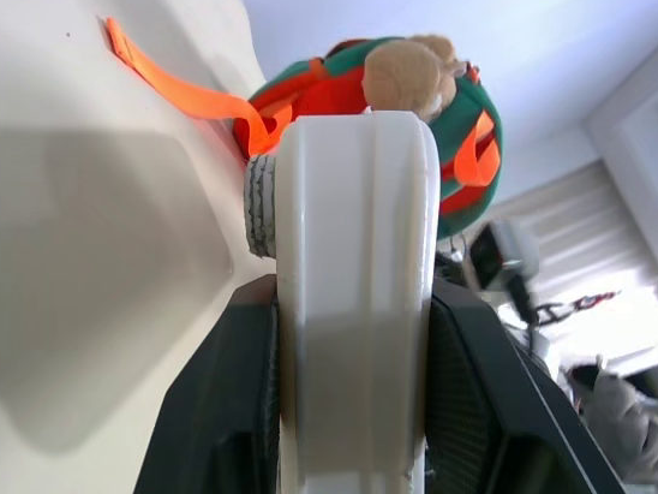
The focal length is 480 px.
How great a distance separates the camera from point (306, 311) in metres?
0.08

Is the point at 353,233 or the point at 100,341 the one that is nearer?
the point at 353,233

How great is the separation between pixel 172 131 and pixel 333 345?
0.19 m

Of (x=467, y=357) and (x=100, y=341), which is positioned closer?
(x=467, y=357)

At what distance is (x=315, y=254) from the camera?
0.08 metres

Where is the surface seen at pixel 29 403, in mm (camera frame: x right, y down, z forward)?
(-68, 35, 102)

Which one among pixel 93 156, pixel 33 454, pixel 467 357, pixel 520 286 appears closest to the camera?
pixel 467 357

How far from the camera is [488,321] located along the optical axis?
0.241 ft

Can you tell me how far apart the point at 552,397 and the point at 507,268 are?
0.27 m

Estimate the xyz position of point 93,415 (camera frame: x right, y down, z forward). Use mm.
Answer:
(-60, 43, 116)

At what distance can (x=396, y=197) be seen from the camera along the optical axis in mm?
78

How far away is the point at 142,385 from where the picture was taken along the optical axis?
136mm

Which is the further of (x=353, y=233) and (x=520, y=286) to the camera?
(x=520, y=286)

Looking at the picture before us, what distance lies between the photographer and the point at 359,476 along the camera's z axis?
85 millimetres

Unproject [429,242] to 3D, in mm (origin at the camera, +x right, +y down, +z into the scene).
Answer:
(16, -1, 78)

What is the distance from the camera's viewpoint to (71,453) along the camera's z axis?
0.352 ft

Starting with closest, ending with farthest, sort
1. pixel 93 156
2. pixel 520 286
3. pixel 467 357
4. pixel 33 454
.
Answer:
pixel 467 357
pixel 33 454
pixel 93 156
pixel 520 286

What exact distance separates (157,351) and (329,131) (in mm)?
103

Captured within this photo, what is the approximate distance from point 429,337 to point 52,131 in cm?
13.2

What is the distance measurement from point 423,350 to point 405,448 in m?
0.02

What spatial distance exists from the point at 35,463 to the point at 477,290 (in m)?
0.30

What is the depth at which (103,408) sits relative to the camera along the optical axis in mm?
120

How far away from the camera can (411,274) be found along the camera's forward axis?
3.05 inches
